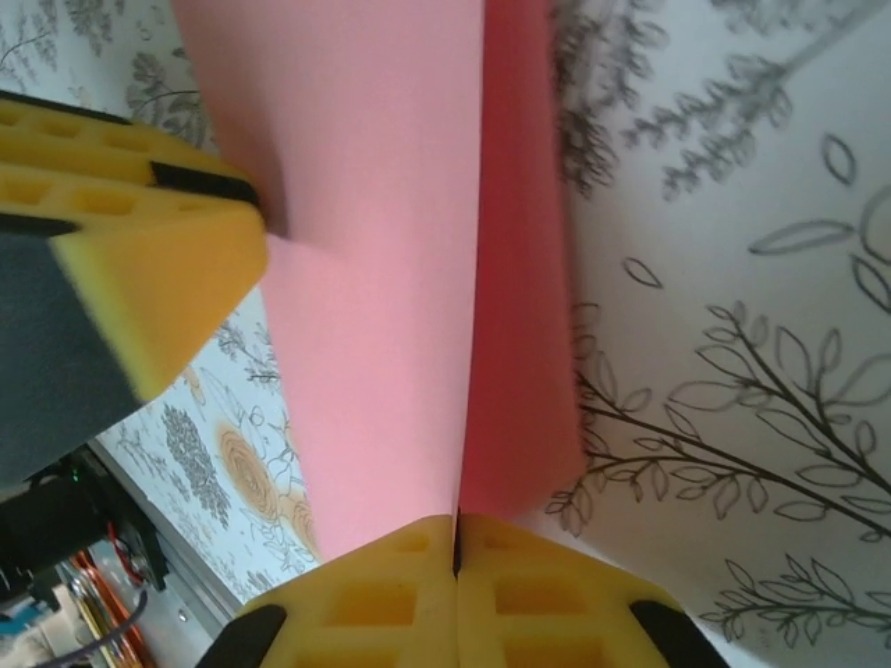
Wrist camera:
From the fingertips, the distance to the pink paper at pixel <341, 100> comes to 3.1 inches.
